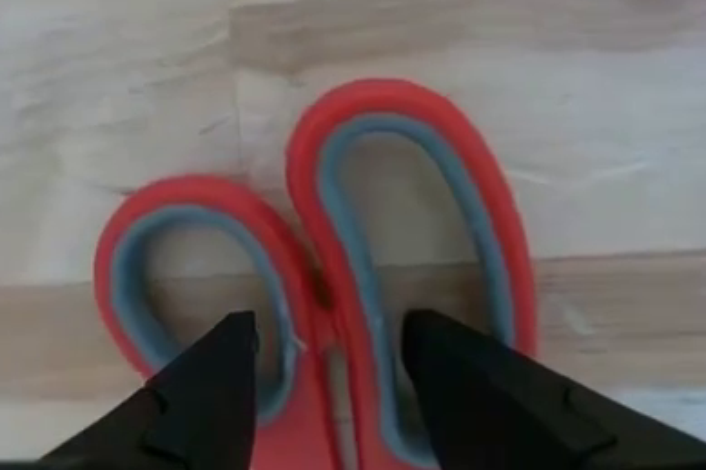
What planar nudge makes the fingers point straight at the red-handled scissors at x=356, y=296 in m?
0.002 m right, then 0.014 m up.

